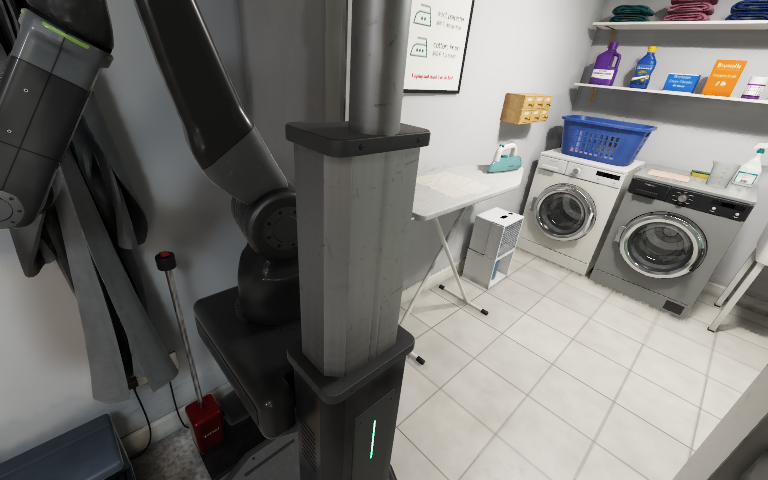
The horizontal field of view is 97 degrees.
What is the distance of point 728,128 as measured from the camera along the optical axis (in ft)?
7.56

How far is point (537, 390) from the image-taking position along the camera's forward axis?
167.7 centimetres

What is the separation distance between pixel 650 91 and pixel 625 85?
1.126ft

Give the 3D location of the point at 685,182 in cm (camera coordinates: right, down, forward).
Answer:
(189.7, -36.2, 214.8)

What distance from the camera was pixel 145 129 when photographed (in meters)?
0.93

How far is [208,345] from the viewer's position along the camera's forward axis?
60.9 cm

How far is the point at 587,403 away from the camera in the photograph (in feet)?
5.36

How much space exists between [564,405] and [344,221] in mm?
1748

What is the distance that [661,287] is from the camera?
2314mm

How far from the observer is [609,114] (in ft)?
9.06

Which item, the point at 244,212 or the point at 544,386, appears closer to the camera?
the point at 244,212

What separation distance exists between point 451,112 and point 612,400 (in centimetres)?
165.0

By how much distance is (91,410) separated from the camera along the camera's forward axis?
1116 mm

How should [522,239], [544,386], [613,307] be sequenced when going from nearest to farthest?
[544,386] → [613,307] → [522,239]

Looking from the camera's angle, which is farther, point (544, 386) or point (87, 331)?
point (544, 386)

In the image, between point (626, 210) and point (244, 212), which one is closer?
point (244, 212)

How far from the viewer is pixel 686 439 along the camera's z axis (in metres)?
1.51

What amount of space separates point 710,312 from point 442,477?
2.38 metres

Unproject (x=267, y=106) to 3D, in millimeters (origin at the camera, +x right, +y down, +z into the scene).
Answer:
(-341, -391, 999)

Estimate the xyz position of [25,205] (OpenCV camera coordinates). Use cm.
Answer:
(-39.2, -3.8, 37.3)

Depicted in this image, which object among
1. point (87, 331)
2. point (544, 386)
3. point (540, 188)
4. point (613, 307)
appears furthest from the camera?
point (540, 188)

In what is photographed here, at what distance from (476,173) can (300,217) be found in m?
1.61

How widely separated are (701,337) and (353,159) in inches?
110.63
